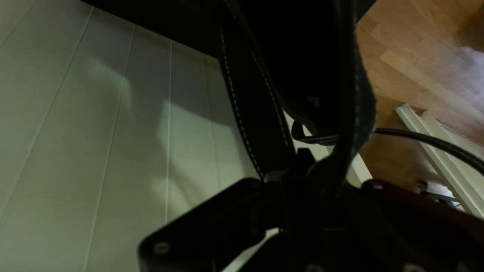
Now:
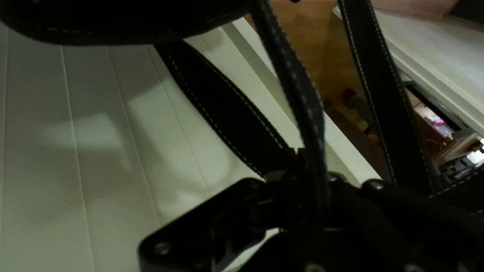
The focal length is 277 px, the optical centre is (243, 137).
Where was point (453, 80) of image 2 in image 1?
out of view
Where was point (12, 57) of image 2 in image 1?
[125, 89]
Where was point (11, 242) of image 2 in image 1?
out of view
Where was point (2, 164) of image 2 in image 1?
[91, 216]
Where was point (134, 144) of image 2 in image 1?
hidden
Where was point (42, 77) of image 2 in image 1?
[147, 119]
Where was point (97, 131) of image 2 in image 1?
[186, 199]
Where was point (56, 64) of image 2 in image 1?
[161, 108]
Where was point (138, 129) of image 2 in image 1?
hidden
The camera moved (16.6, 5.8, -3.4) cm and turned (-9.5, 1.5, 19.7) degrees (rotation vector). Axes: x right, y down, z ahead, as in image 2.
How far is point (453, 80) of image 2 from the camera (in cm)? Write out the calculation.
Match in image 1: out of view, so can't triangulate
Depth ≈ 133.1 cm
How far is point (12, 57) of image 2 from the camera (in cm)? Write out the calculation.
Match in image 1: (125, 89)
Lens distortion: small
Corrected for the turn = (125, 89) rotated by (9.5, -1.5, -19.7) degrees = (95, 87)
Disparity in x = 95 − 12 = 83 px
Pixels from centre = 95 − 243 = -148 px
Depth = (focal length × move right − pixels from centre × move ahead) ÷ disparity = (277 × 16.6 − (-148) × (-3.4)) ÷ 83 = (4598.2 − 503.2) ÷ 83 = 4095 ÷ 83 = 49.3 cm
